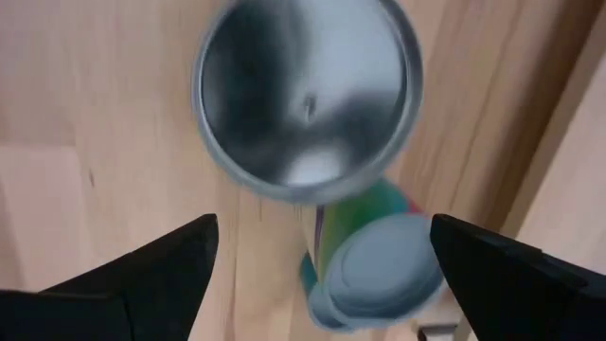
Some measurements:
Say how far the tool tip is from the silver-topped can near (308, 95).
Distance is 45 mm.
